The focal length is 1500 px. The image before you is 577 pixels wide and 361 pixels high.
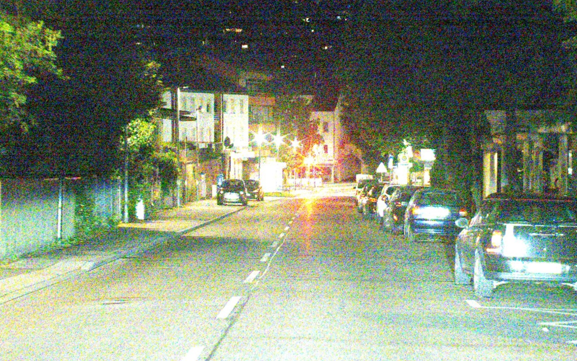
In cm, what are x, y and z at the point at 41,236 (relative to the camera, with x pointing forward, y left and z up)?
(2899, 476, -106)

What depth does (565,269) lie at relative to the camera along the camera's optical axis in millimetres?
19762

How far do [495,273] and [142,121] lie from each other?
77.7 ft

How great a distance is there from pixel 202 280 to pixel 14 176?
26.1 feet

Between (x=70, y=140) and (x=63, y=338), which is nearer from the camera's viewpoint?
(x=63, y=338)

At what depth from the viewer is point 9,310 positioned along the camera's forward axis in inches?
730

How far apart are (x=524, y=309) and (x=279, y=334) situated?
4.96 meters

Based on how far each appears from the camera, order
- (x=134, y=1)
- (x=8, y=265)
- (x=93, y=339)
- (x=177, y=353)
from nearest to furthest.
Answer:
(x=177, y=353)
(x=93, y=339)
(x=8, y=265)
(x=134, y=1)

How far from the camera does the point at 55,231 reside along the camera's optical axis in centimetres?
3027

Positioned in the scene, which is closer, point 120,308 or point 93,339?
point 93,339

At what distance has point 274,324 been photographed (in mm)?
16153

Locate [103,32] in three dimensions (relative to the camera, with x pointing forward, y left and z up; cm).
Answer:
(3589, 441, 349)

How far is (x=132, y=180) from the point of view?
162ft

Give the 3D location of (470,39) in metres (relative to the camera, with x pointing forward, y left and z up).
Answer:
(36.06, -4.39, 3.38)

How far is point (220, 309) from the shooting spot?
59.4ft

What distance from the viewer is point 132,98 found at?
123 ft

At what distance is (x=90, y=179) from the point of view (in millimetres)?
36632

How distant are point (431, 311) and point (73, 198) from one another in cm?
1642

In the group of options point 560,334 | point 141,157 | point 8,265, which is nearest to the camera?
point 560,334

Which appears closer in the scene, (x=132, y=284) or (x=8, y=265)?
(x=132, y=284)

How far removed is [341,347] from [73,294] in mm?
8036

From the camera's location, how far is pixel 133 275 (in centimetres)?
2559

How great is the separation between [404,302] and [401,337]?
4421mm
